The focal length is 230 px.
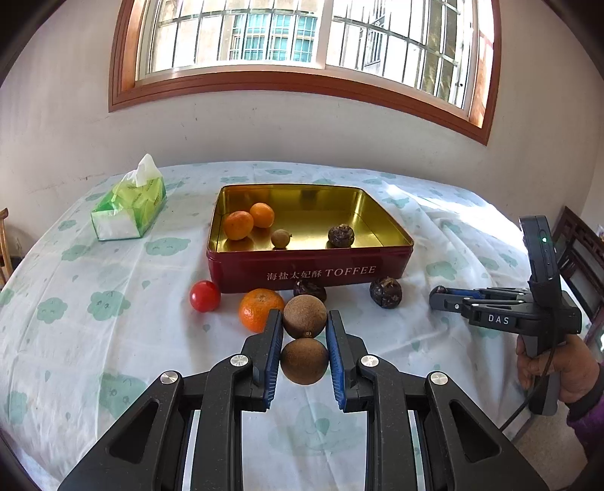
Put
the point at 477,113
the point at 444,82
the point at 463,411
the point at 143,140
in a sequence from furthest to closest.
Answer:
the point at 444,82, the point at 477,113, the point at 143,140, the point at 463,411

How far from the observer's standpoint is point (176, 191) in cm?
42.6

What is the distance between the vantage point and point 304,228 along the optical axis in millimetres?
350

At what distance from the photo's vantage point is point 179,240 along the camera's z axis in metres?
0.294

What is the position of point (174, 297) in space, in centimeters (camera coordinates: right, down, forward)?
(-13.6, 4.4, 21.6)

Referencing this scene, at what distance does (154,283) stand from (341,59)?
1007mm

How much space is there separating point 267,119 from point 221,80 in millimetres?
206

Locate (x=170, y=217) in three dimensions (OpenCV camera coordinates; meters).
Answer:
(-0.220, -0.063, 0.339)

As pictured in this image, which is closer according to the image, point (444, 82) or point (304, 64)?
point (304, 64)

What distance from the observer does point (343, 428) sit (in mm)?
136

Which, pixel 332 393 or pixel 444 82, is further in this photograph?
pixel 444 82

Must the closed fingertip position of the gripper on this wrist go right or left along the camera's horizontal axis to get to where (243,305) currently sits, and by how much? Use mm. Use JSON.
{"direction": "left", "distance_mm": 50}

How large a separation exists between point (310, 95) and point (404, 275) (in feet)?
2.064

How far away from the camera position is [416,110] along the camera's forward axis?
0.637 meters

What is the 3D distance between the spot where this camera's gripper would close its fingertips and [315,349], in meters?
0.034

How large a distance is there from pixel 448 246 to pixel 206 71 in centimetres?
86.3

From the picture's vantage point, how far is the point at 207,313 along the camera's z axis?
0.682 feet

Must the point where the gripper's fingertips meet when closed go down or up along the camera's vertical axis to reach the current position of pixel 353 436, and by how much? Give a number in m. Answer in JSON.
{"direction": "down", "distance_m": 0.099}

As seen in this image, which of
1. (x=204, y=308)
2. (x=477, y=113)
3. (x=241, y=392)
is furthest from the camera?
(x=477, y=113)

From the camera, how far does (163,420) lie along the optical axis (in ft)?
0.147

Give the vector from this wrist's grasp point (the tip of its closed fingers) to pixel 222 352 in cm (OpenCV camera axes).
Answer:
(-6.9, 4.8, 4.8)

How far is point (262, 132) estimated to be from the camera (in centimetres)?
66.6

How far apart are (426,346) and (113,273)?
37.3 centimetres

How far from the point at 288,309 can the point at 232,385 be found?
2.12 inches

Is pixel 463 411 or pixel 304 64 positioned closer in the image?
pixel 463 411

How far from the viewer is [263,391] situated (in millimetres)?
69

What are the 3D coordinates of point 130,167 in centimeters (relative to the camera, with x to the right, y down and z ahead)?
(-64.7, -33.0, 64.5)
